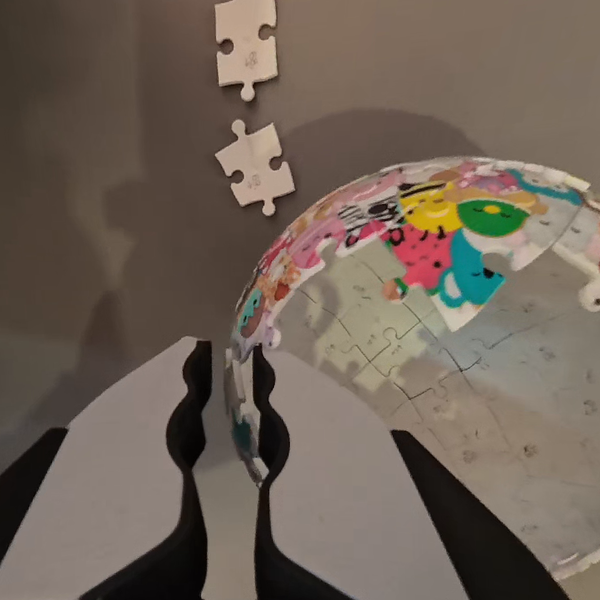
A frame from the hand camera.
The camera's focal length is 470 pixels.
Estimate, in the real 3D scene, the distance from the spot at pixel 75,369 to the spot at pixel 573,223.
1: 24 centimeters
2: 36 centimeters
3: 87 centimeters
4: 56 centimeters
1
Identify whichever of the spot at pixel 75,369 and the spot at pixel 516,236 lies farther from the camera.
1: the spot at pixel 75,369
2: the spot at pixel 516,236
1
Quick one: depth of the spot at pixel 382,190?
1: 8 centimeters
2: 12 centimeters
2
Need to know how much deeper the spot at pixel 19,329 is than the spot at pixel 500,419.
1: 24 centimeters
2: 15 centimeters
2
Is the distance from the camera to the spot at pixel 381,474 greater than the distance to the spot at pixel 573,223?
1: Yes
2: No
2
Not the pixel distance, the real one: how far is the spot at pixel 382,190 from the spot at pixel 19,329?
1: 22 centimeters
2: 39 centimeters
1
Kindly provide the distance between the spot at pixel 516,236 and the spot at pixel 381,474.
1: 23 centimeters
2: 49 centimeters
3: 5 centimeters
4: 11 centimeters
3
